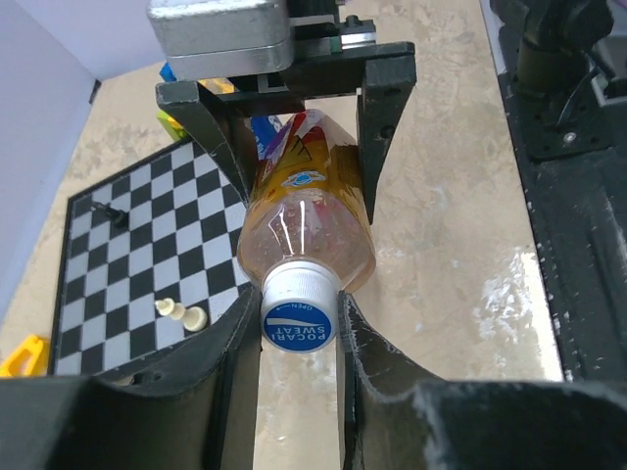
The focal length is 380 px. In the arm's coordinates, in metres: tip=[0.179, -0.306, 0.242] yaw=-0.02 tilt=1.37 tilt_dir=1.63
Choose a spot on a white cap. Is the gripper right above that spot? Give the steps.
White cap: pixel (299, 305)
Going straight down, the gripper lands at: (298, 301)
Gap right in the picture ≈ 0.004 m
Gap up in the picture ≈ -0.006 m
Picture right, in the arm's axes = (cos(yaw), sin(yaw)) = (cos(-0.02), sin(-0.02)) = (1.000, -0.020)
Picture up, in the arm's axes = (-sin(yaw), cos(yaw)) = (0.020, 1.000)
Move = gap right × picture right + gap up × picture up = 0.004 × (1.000, -0.020) + (-0.006) × (0.020, 1.000) = (0.004, -0.006) m
New position = tip + move = (0.179, -0.306) + (0.004, -0.006) = (0.183, -0.312) m
Distance to move = √(0.004² + (-0.006)²) = 0.007 m
Lined up (within 0.02 m)? 0.007 < 0.02, so yes
